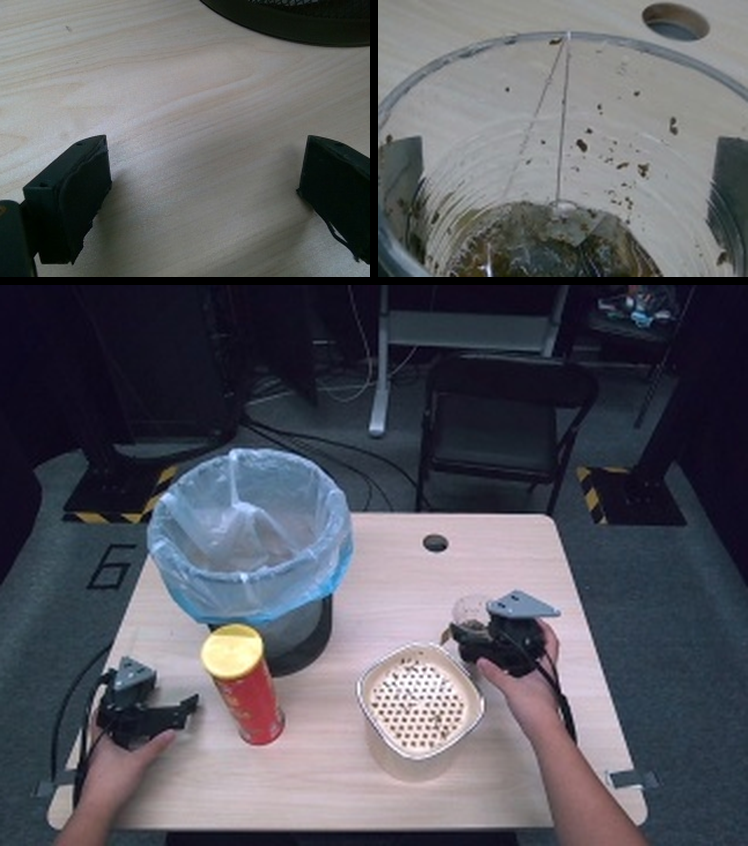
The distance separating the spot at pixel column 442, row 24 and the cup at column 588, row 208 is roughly 207 mm.
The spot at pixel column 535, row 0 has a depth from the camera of 345 mm.
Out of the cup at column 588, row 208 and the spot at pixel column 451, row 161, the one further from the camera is the cup at column 588, row 208.
